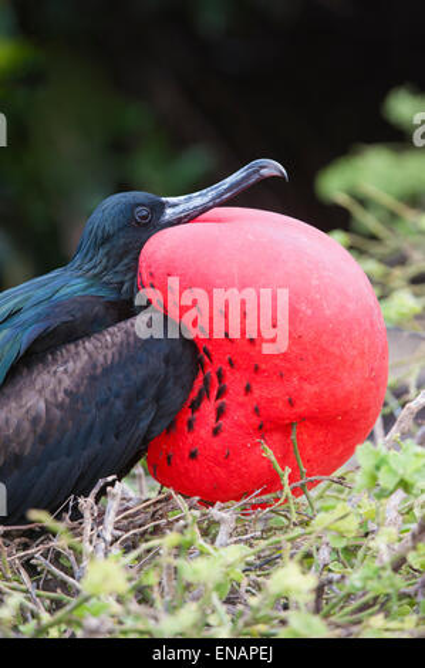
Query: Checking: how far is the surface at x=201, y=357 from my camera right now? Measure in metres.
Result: 1.306
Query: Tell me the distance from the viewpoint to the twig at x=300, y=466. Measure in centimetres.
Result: 129.0
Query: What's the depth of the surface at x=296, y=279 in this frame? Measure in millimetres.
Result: 1257
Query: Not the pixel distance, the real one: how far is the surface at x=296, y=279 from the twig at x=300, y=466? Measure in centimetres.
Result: 16.3
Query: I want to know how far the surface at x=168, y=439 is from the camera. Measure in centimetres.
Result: 133.3
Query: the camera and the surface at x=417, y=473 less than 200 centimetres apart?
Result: yes
